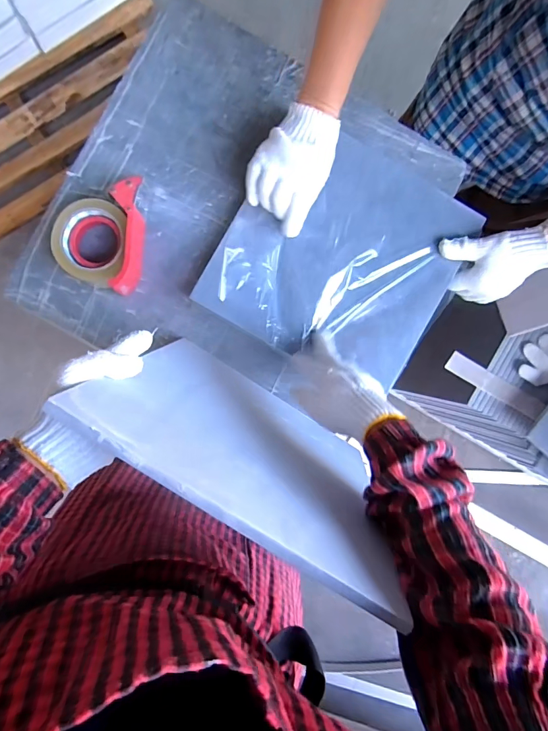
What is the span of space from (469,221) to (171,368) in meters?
0.46

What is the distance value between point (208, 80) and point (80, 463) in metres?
0.56

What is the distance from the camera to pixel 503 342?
2.478 ft

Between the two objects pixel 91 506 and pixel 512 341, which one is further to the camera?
pixel 512 341

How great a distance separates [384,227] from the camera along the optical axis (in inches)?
21.85

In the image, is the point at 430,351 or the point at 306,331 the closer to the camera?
the point at 306,331

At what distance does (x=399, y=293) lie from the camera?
55.3cm

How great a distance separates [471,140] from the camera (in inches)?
26.58

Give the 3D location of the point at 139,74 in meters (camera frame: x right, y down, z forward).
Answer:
(-0.191, -0.411, 0.564)

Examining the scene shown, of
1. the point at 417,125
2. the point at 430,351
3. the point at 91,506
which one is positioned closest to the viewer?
the point at 91,506

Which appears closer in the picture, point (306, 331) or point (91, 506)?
point (91, 506)

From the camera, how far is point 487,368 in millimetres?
759

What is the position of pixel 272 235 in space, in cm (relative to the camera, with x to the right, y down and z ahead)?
(-0.2, -17.7, 54.2)

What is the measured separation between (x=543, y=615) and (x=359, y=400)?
1.38 meters

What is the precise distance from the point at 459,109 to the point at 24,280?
2.337 feet

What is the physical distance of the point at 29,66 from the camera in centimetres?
104.9

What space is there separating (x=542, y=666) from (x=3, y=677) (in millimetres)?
292

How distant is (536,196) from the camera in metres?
0.70

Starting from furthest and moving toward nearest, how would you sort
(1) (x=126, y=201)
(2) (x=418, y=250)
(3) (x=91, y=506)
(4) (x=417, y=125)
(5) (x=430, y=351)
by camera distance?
(5) (x=430, y=351) → (4) (x=417, y=125) → (2) (x=418, y=250) → (1) (x=126, y=201) → (3) (x=91, y=506)

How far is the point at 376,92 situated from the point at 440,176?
31.58 inches

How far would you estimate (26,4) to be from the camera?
0.97 metres

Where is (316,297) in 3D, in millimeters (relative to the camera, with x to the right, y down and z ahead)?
(57, -92, 540)

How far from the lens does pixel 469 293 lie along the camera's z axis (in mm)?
583
